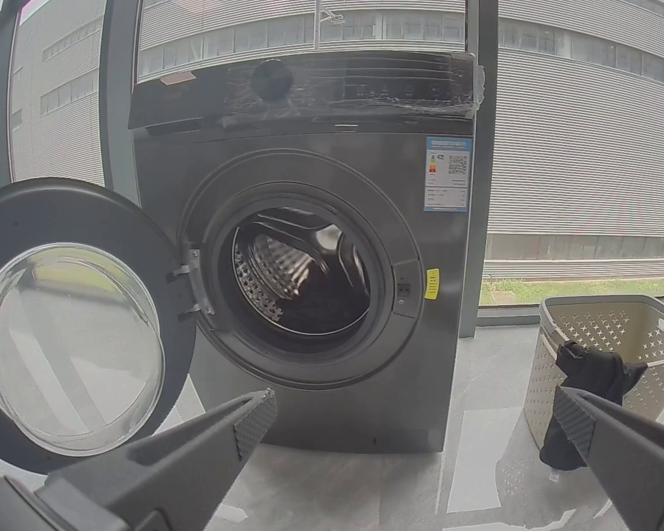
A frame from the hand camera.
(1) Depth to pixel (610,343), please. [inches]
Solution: Close to 22.9 in.
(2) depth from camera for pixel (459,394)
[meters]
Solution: About 0.800 m from the camera.
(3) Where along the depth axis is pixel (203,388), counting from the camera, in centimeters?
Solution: The depth is 67.9 cm.
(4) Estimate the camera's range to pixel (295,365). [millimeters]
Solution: It's about 587 mm away.
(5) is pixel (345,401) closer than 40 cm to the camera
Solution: No.
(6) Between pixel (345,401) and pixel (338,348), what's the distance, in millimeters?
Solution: About 135 mm, straight-line.
